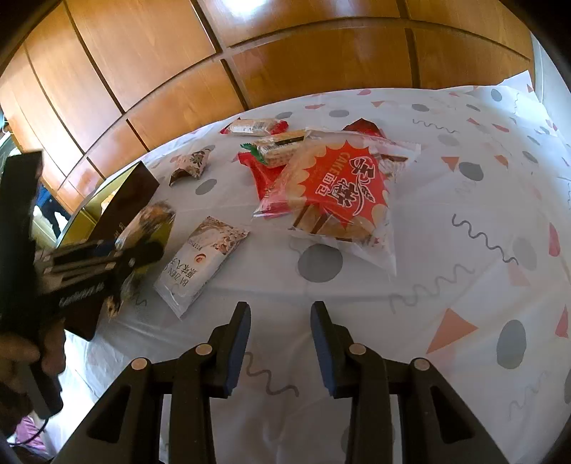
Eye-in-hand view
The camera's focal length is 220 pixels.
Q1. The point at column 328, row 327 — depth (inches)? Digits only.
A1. 3.5

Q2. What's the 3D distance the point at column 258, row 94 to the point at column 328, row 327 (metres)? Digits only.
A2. 0.500

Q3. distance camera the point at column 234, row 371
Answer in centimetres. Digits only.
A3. 7.2

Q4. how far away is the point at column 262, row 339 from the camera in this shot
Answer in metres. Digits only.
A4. 0.125

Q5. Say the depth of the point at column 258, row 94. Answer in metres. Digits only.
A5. 0.404

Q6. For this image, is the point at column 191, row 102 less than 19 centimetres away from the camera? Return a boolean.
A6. False

